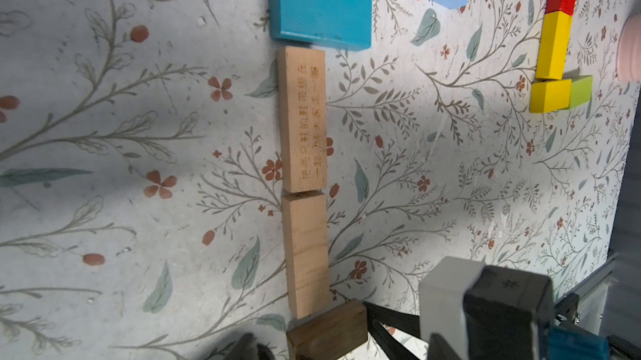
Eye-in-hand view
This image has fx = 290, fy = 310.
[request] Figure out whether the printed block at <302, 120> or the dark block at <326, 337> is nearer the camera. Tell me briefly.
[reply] Closer: the printed block
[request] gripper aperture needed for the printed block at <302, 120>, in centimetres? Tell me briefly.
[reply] Roughly 2.7cm.
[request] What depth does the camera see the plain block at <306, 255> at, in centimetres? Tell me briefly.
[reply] Around 18.0cm.
